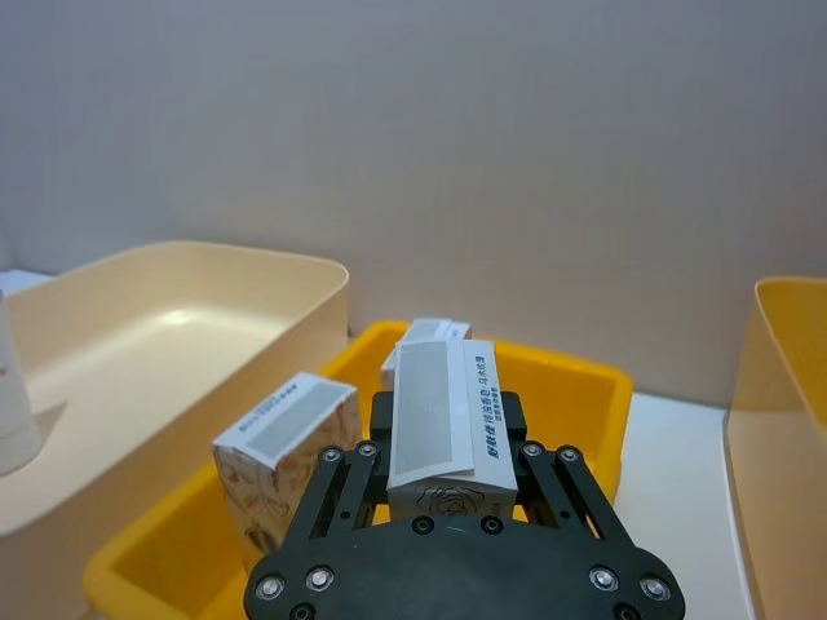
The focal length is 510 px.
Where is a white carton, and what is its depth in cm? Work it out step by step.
Pixel: (452, 468)
Edges: (393, 429), (505, 427)
Apparent size = sqrt((505 - 393)^2 + (429 - 427)^2) = 112 px
Real size ≈ 3.3 cm
Depth = focal length * real size / apparent size = 510 * 3.3 / 112 = 15.0 cm
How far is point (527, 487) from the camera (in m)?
0.14
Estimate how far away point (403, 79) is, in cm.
38.3
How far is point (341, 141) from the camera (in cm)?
42.5
